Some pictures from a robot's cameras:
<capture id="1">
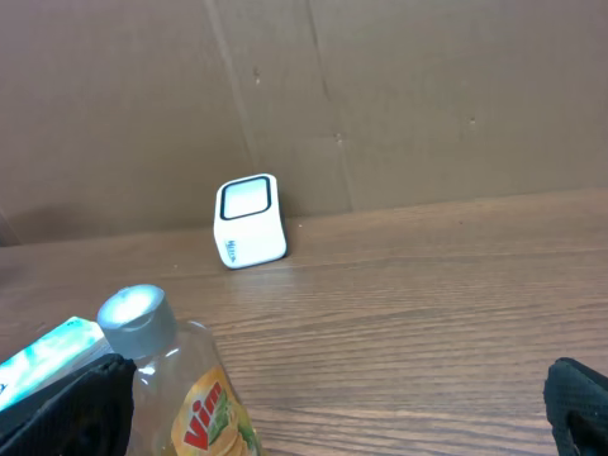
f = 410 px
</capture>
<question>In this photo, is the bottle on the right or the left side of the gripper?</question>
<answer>Left.</answer>
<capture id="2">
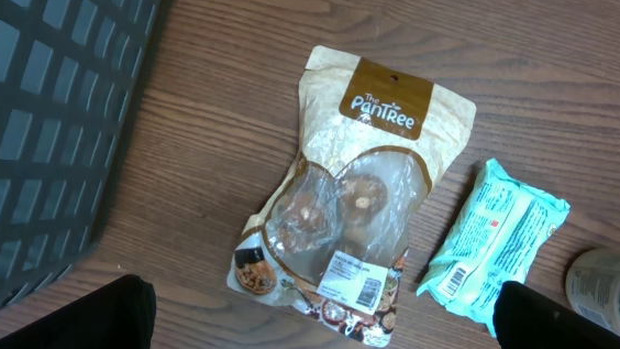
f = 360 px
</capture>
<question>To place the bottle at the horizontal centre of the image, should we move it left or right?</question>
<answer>Left.</answer>
